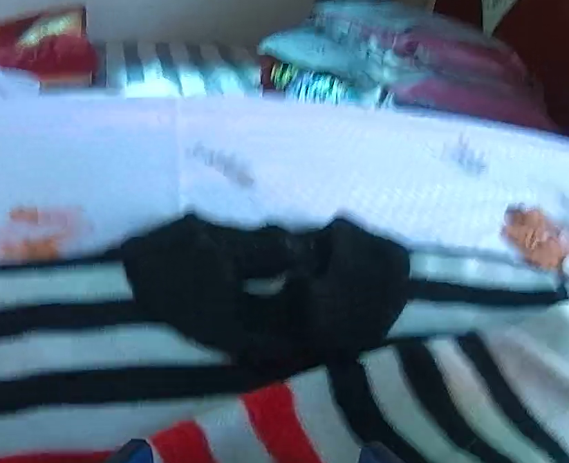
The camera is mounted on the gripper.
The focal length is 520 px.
Find the flowered bedsheet. Give the pixel, then the depth in cm. Answer 'N/A' if you can't see it.
202,165, 35.0 cm

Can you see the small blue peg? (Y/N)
N.

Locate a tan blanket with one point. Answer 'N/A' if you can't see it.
N/A

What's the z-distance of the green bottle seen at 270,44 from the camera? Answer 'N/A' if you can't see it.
N/A

